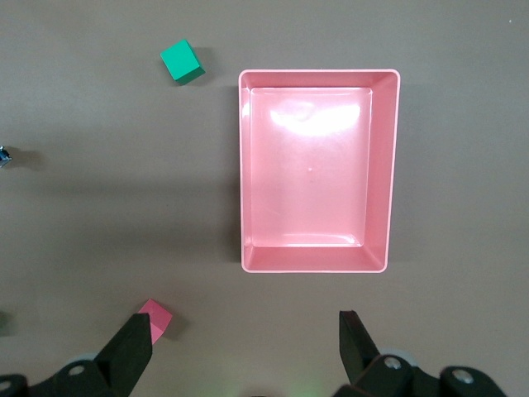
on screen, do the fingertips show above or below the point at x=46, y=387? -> above
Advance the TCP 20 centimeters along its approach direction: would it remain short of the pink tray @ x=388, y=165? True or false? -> true
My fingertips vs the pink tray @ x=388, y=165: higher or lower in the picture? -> lower
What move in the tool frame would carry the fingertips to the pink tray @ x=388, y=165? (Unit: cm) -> 21.0 centimeters to the right, then 7.5 centimeters up, then 36.0 centimeters forward
